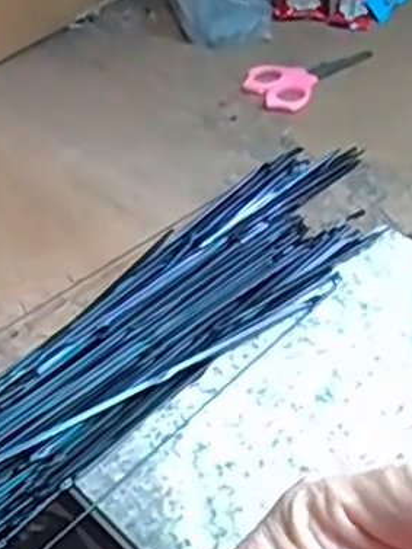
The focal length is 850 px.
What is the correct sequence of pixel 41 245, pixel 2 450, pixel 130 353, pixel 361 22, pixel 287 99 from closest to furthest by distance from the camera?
pixel 2 450
pixel 130 353
pixel 41 245
pixel 287 99
pixel 361 22

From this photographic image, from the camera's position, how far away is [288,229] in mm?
549

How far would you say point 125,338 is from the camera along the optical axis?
0.479 m

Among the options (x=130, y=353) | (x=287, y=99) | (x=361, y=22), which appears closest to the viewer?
(x=130, y=353)

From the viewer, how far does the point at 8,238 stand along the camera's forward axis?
588 millimetres

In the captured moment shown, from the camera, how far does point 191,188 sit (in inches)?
24.26

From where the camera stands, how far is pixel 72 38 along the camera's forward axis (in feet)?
2.498

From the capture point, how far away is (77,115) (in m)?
0.676

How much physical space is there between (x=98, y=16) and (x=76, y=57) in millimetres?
61

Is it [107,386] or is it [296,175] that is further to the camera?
[296,175]

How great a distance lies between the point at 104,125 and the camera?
2.179ft

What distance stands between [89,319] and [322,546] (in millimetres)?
324

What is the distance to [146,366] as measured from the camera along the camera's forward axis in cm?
46.7

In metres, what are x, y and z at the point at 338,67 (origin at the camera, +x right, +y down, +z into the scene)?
(0.110, -0.171, 0.704)

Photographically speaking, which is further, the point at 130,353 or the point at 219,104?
the point at 219,104

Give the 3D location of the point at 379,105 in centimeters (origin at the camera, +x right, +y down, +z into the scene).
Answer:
(13.7, -13.3, 67.1)

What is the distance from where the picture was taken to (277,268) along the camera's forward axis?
1.696ft

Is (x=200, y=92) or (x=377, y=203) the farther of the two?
(x=200, y=92)

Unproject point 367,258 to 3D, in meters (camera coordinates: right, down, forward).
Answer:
(0.100, -0.010, 0.524)

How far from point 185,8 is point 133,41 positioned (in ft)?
0.203

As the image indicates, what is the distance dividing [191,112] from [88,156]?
0.296ft

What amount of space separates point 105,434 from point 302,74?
372 mm

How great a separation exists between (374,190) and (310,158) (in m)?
0.052
